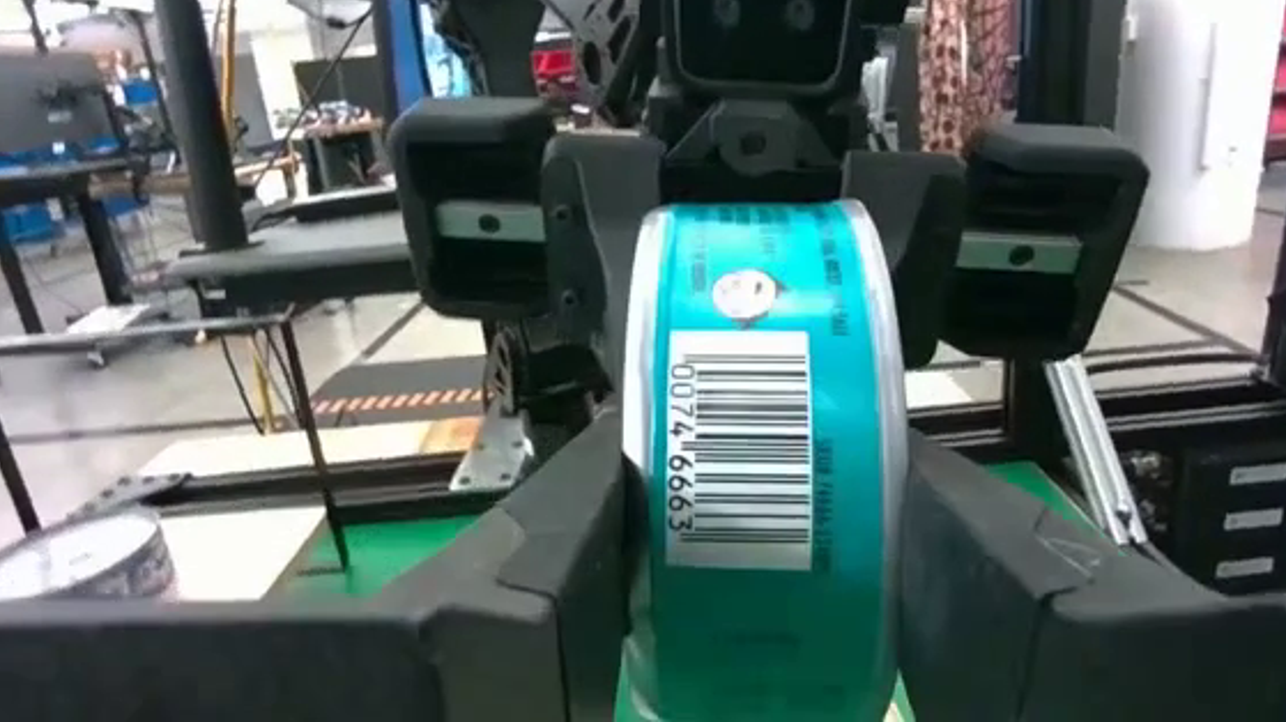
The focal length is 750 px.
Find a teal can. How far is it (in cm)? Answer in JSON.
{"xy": [764, 392], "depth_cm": 9.1}
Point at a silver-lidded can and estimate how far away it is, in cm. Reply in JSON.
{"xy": [95, 557], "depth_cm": 40.1}
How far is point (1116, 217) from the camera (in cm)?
17.9
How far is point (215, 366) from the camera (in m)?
3.449
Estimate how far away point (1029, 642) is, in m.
0.066
